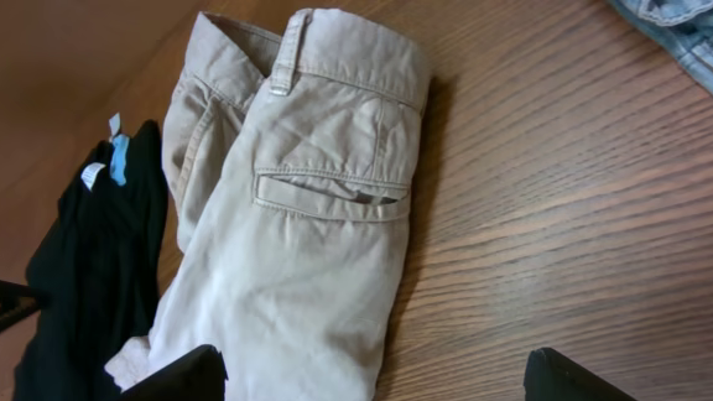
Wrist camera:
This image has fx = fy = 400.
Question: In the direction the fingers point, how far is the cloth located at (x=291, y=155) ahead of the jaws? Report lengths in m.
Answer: 0.157 m

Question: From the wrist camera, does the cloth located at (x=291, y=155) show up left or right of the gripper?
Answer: left

